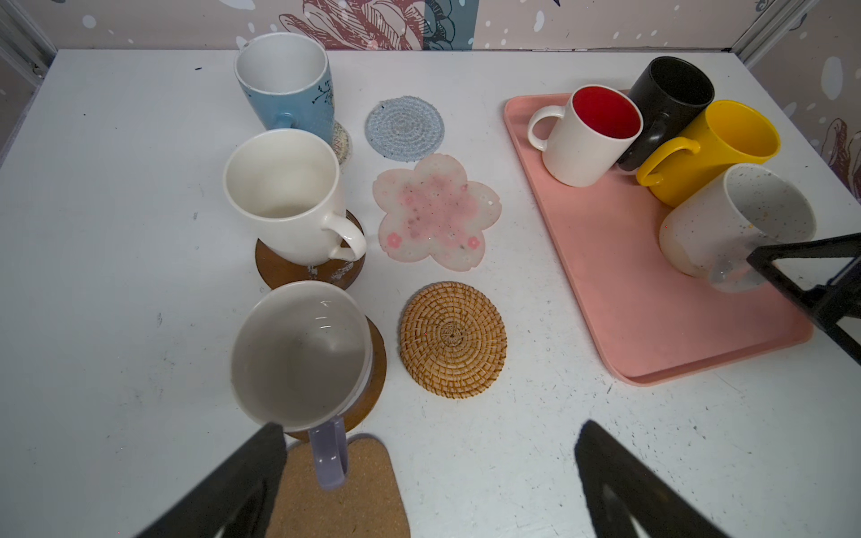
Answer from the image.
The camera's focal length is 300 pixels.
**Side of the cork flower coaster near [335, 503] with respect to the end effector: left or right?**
Left.

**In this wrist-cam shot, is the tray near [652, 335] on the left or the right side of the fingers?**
Right.

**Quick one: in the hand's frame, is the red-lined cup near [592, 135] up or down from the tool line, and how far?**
2.2 inches up.

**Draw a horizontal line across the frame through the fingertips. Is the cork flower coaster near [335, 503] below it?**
Yes.

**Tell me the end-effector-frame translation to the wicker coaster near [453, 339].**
1.1 inches to the right; 4.3 inches down; 6.8 inches forward.

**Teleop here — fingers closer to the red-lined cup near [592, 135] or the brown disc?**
The brown disc.

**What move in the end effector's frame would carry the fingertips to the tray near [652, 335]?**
9.6 inches to the right; 4.9 inches down; 7.6 inches forward.

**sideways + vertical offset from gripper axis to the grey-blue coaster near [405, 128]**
1.0 inches to the left; 2.2 inches up.

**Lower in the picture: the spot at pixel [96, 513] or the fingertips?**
The spot at pixel [96, 513].

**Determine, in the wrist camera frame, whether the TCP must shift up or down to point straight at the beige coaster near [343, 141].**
Up.

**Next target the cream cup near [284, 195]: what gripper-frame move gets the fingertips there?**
5.1 inches to the left; 0.5 inches up; 8.5 inches forward.

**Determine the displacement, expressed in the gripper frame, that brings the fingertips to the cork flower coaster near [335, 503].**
2.8 inches to the left; 6.9 inches down; 2.8 inches forward.

